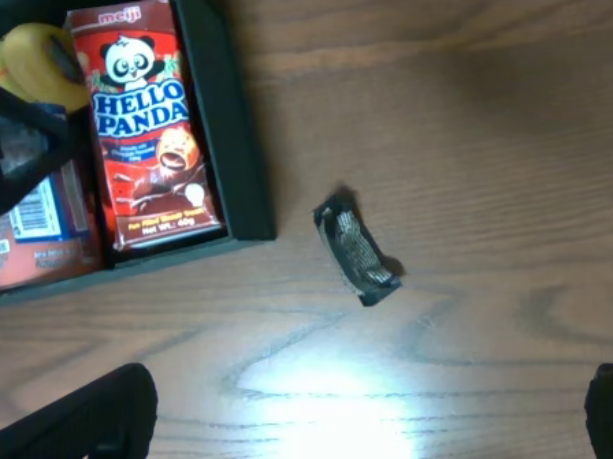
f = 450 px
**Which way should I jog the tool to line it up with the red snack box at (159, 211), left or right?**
left

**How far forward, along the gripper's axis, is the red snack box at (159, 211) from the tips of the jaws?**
16.6 cm

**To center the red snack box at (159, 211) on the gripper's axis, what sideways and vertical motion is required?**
left 12.2 cm and down 2.0 cm

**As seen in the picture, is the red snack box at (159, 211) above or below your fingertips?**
above

